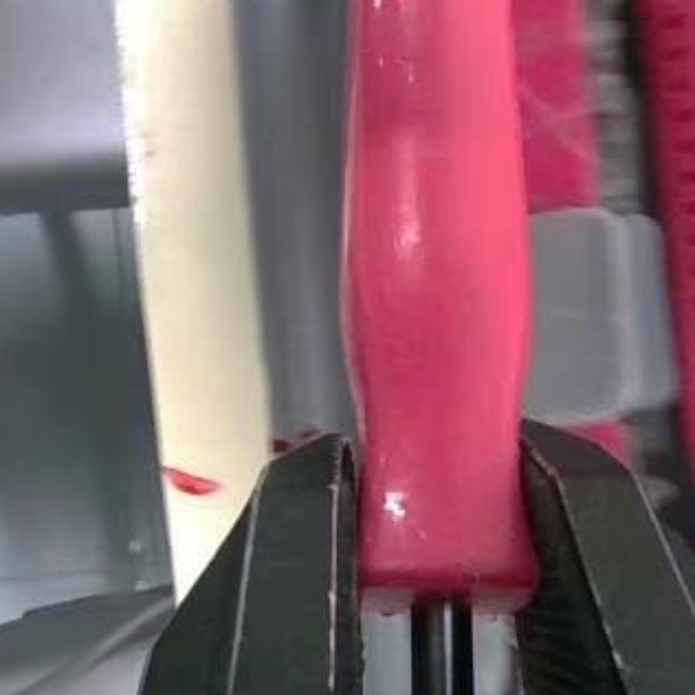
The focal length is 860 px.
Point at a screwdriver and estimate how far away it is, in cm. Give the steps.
Pixel: (438, 315)
Opposite edges: (359, 417), (519, 415)
Size in pixels = √((519 − 359)² + (417 − 415)²) = 160 px
Physical size ≈ 1.6 cm
Distance from the camera = focal length × physical size / size in pixels = 860 × 1.6 / 160 = 8.6 cm
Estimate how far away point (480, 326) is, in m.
0.084
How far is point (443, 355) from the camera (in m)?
0.083
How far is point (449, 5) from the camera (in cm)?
9.2
